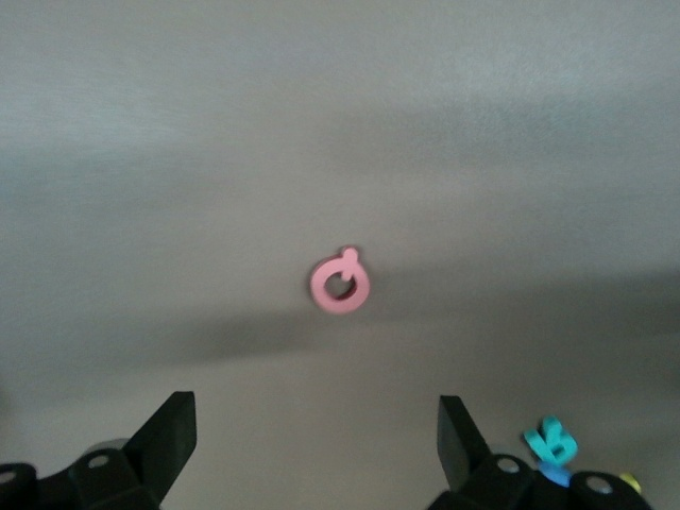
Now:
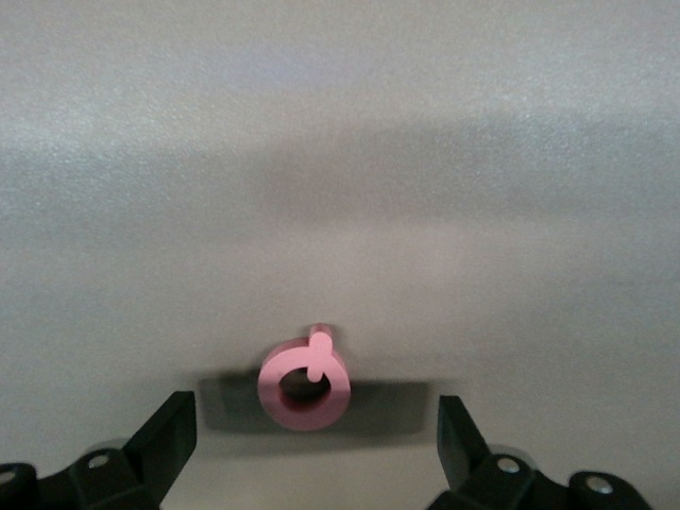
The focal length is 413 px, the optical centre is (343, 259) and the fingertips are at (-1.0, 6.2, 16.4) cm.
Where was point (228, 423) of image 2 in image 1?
[278, 321]
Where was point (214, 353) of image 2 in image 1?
[269, 270]
